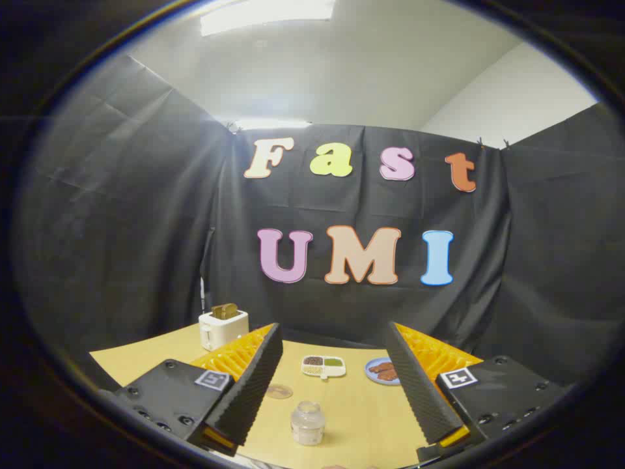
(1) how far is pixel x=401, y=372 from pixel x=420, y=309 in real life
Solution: Estimated: 91.7 cm.
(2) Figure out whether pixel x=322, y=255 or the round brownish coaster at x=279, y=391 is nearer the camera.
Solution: It looks like the round brownish coaster at x=279, y=391 is nearer.
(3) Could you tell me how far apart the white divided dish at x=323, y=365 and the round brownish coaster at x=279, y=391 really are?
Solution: ~22.1 cm
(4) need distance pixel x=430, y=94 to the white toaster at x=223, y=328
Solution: Looks like 277.8 cm.
